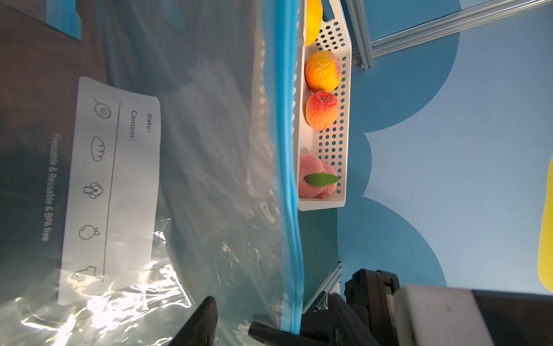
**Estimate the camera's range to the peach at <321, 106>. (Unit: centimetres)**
Approximately 37.5 cm.

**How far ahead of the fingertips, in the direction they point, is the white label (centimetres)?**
Approximately 5.6 cm.

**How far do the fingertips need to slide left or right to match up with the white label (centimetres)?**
Left: 11.3 cm.

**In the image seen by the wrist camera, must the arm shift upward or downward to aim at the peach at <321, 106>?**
Up.

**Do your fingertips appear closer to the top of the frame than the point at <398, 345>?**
Yes.

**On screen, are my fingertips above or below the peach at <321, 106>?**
Below.

